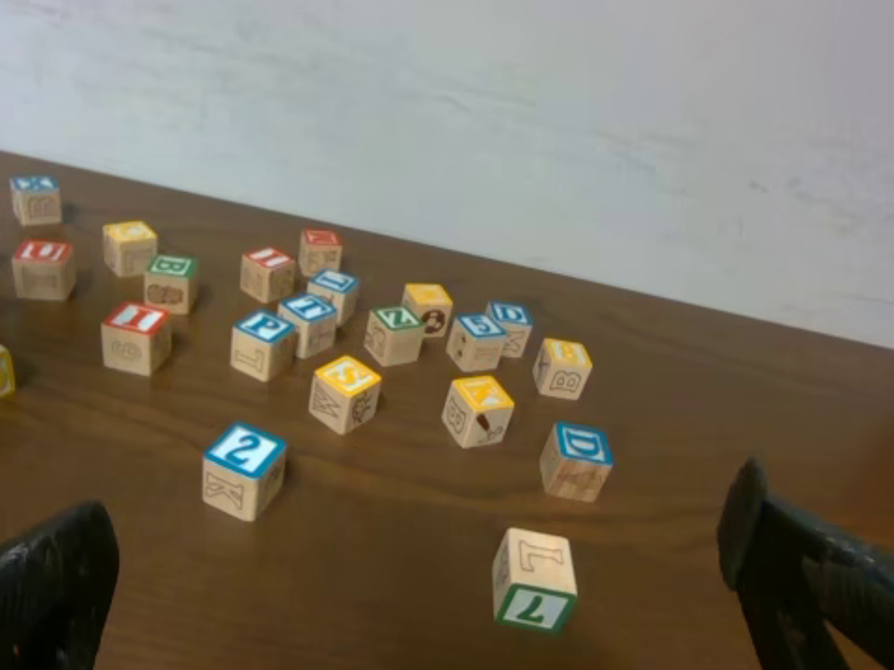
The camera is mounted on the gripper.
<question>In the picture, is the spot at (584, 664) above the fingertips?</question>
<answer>No</answer>
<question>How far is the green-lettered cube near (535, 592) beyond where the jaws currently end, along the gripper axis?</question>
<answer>0.118 m</answer>
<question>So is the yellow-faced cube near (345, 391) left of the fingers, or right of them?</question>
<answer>Left</answer>
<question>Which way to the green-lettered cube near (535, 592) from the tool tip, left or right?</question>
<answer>Right</answer>
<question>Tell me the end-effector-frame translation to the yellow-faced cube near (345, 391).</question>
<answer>0.039 m left, 0.102 m down, 0.226 m forward</answer>
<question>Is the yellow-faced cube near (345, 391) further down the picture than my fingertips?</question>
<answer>No</answer>
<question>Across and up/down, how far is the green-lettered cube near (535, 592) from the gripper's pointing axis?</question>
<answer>0.053 m right, 0.139 m down</answer>
